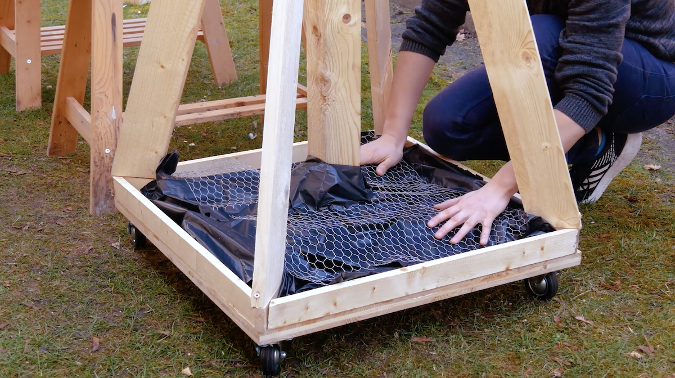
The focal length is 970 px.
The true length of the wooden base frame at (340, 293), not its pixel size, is 0.8 m.
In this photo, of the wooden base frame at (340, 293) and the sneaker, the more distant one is the sneaker.
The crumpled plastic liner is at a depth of 1.9 m.
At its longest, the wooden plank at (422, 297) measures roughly 0.5 m.
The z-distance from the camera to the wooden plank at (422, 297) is 1.6 m.
